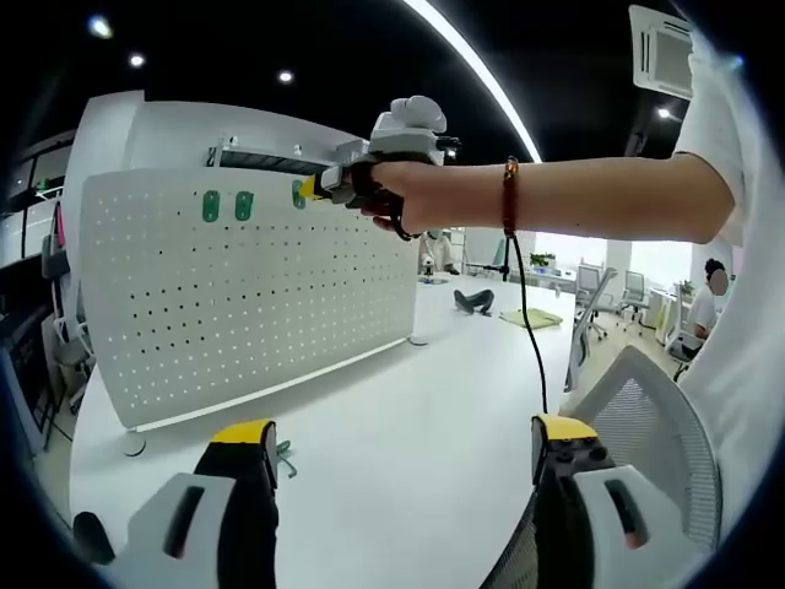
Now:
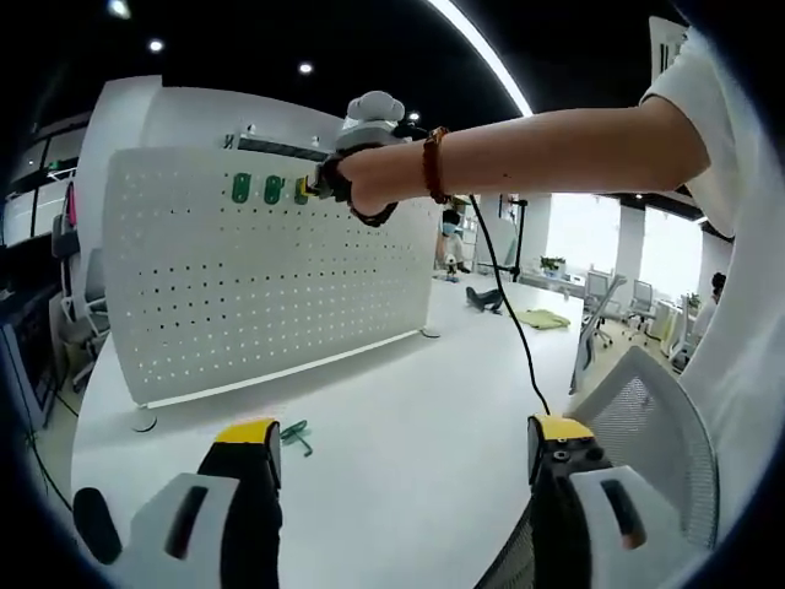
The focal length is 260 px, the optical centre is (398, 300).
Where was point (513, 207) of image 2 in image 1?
hidden
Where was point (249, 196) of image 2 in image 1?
[221, 213]
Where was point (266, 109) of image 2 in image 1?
[248, 120]
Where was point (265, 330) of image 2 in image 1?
[246, 349]
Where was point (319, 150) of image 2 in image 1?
[303, 159]
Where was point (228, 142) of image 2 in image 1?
[211, 156]
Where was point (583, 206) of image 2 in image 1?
hidden
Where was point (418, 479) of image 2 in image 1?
[408, 496]
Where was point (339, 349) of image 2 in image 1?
[324, 362]
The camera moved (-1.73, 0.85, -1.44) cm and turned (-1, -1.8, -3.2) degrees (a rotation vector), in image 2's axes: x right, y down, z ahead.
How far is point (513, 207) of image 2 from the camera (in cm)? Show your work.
In image 1: hidden, so can't triangulate
Estimated depth ≈ 213.4 cm
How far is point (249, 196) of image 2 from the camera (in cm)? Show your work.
In image 1: (221, 213)
Lens distortion: too large to triangulate
Estimated depth ≈ 30.7 cm
